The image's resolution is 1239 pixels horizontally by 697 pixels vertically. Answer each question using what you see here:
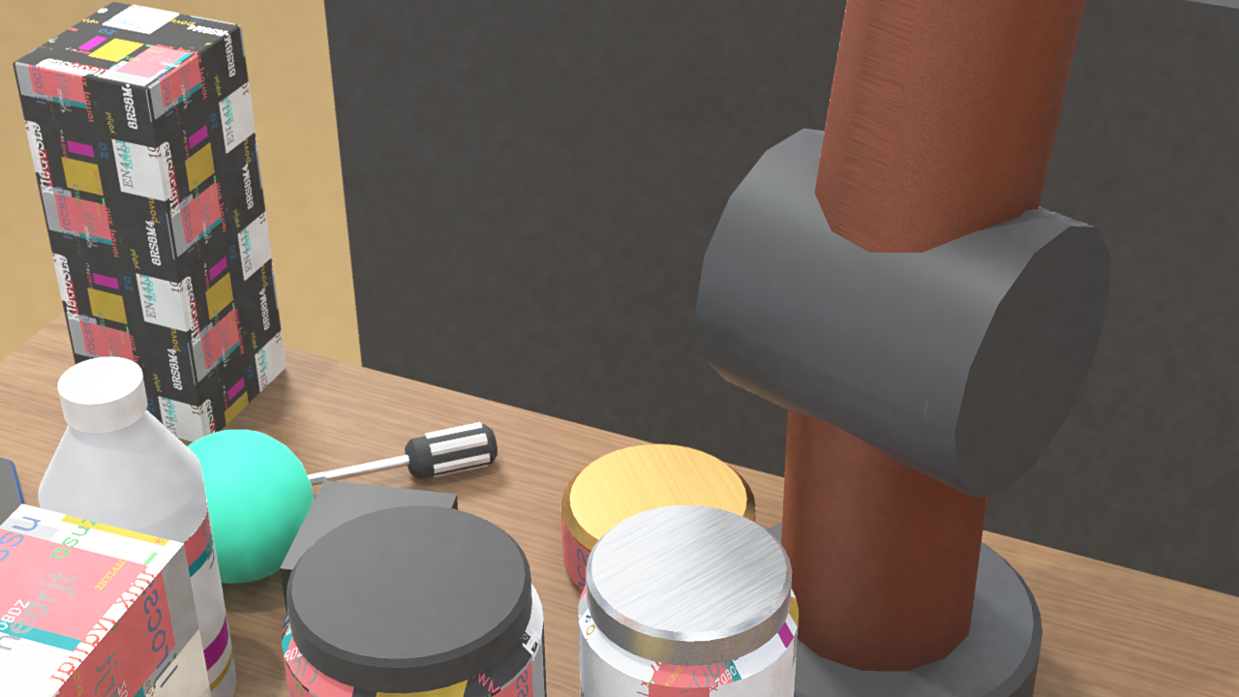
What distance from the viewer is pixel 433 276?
1.28m

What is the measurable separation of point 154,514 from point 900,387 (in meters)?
0.28

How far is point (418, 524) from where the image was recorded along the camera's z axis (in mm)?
640

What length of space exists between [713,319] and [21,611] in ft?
0.83

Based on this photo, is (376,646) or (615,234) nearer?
(376,646)

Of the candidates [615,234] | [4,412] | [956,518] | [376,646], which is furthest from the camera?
[615,234]

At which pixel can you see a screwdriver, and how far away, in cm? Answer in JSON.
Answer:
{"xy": [431, 455], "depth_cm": 86.5}

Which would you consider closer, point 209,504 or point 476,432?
point 209,504

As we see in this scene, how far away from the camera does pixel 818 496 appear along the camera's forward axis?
0.69m

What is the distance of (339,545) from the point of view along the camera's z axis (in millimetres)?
631

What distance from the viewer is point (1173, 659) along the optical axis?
0.77 m

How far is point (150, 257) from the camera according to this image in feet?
2.77

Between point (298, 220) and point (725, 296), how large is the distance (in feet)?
7.60

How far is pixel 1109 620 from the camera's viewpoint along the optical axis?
2.595 ft

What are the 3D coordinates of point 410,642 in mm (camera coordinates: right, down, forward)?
(-66, 94, 590)

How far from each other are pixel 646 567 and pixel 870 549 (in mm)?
96

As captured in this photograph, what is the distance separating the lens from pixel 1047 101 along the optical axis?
60.7 cm

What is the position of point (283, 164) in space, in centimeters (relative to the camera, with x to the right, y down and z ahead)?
(-55.5, -30.4, 305.7)
